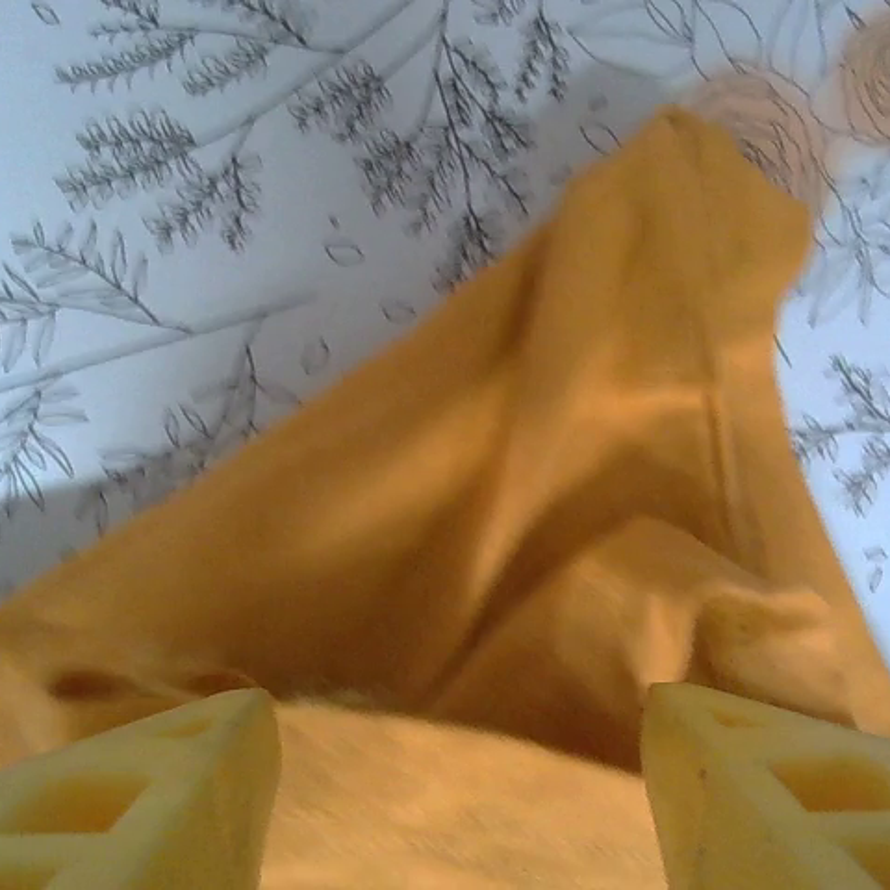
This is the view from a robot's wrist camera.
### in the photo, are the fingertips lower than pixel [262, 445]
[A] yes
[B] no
[A]

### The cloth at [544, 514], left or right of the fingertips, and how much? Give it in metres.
right by 0.017 metres

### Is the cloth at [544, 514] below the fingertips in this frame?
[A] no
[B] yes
[A]

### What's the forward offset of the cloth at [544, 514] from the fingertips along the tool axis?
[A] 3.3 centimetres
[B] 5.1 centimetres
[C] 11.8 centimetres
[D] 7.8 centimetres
[B]

